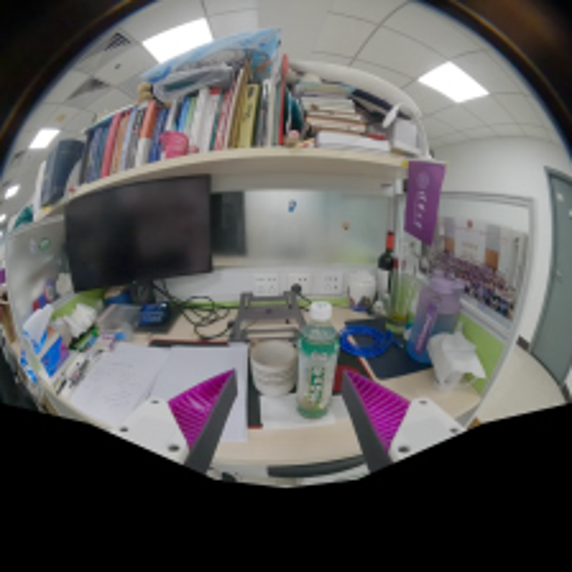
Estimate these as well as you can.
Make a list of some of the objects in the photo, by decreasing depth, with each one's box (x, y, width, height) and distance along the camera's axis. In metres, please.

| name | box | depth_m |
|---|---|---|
| dark wine bottle | [378, 232, 15, 67] | 0.715 |
| blue cable coil | [340, 327, 56, 31] | 0.566 |
| black computer monitor | [64, 176, 148, 115] | 0.544 |
| white paper sheet | [151, 345, 97, 97] | 0.457 |
| book | [135, 100, 23, 66] | 0.452 |
| book | [199, 87, 23, 66] | 0.437 |
| book | [189, 87, 20, 61] | 0.431 |
| book | [237, 84, 23, 64] | 0.428 |
| pink cup | [158, 133, 31, 25] | 0.418 |
| purple pennant flag | [406, 161, 38, 84] | 0.401 |
| white paper sheet | [260, 393, 87, 36] | 0.360 |
| white tissue pack | [426, 329, 59, 62] | 0.325 |
| green plastic bottle | [296, 301, 44, 118] | 0.284 |

